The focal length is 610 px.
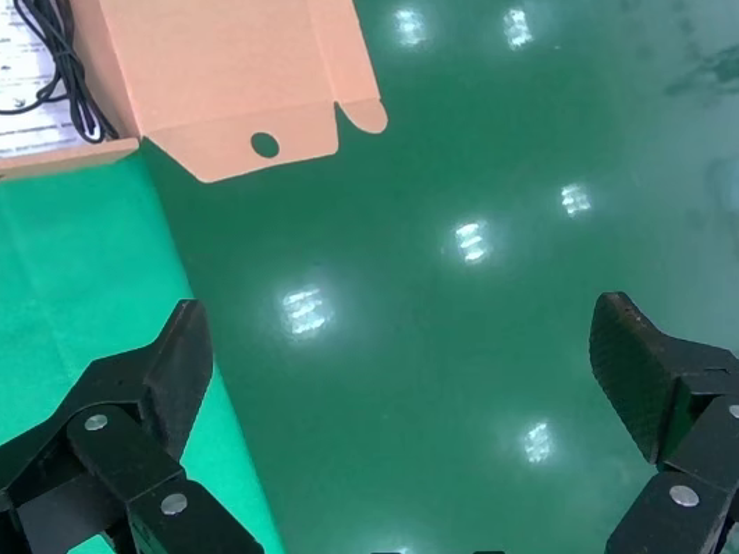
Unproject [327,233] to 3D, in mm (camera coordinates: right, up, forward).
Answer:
(-40, 42, 583)

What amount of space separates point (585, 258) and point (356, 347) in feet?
1.595

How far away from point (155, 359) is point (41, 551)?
38 millimetres

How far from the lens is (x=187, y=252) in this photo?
48.0 cm

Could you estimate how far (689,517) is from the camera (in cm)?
7.7

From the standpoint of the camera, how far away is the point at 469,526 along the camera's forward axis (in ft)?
2.158

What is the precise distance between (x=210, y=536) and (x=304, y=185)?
510 mm

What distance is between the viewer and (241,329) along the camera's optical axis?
50.3 centimetres

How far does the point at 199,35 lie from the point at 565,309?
2.018 feet

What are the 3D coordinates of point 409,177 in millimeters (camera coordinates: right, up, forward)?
(44, 110, 673)

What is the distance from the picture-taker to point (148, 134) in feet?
1.438

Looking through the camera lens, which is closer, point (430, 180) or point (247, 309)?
point (247, 309)

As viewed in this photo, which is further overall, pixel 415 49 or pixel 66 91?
pixel 415 49

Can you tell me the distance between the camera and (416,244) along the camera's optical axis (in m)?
0.666

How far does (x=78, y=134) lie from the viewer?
43.1cm

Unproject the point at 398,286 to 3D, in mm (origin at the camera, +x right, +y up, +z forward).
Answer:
(30, -10, 639)

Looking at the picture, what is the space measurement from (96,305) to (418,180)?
379 mm

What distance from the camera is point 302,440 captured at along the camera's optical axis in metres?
0.528

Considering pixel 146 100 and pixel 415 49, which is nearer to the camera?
pixel 146 100

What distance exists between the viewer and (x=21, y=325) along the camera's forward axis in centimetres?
39.1

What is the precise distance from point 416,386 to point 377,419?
6.5 centimetres

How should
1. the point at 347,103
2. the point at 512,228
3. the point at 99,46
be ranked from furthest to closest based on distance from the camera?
1. the point at 512,228
2. the point at 347,103
3. the point at 99,46

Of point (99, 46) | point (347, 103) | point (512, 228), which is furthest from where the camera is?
point (512, 228)
